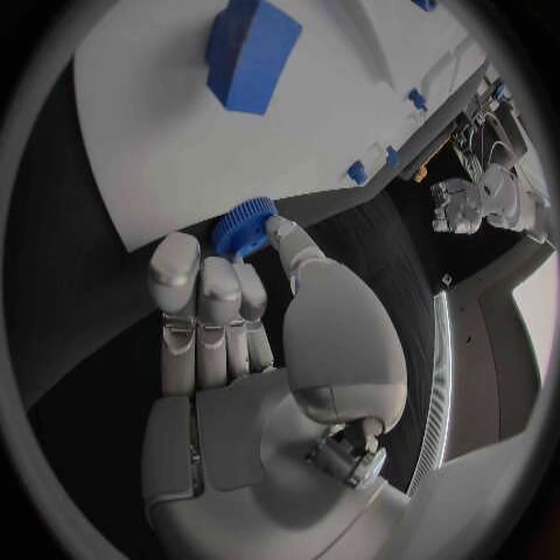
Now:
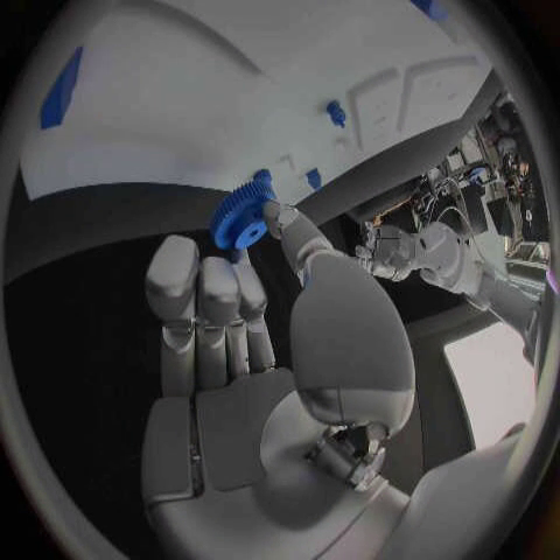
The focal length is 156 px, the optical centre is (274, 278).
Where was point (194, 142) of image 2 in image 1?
[323, 146]
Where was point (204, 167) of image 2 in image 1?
[322, 169]
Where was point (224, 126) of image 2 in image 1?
[348, 128]
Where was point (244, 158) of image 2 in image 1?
[350, 153]
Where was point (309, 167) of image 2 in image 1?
[387, 146]
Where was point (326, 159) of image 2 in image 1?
[399, 135]
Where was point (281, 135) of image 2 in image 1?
[379, 127]
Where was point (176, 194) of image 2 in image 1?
[289, 201]
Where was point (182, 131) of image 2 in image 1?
[320, 136]
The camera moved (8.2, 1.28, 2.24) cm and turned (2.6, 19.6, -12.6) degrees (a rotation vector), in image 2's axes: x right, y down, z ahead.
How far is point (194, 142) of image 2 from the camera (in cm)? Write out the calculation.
Same point in image 1: (323, 146)
Lens distortion: too large to triangulate
Depth by eye ≈ 9.6 cm
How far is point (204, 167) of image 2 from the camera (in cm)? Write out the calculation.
Same point in image 1: (322, 169)
Lens distortion: too large to triangulate
Depth by eye ≈ 12.7 cm
